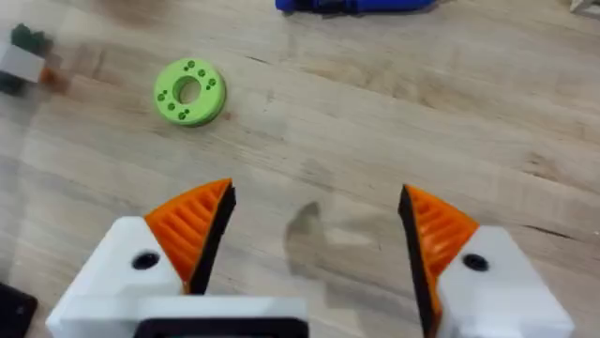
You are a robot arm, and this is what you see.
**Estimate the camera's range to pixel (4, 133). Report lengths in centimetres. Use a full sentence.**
Along the camera's viewing axis, pixel (4, 133) is 47.8 centimetres out.

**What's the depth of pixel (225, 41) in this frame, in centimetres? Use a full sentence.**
From the lens, pixel (225, 41) is about 46.7 centimetres away.

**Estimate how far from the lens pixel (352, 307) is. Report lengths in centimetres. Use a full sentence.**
From the lens, pixel (352, 307) is about 39.7 centimetres away.

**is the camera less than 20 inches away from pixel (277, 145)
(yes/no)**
Yes

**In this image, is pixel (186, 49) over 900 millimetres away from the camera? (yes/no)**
No

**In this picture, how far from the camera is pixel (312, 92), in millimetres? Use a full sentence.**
Pixel (312, 92) is at a depth of 444 millimetres.

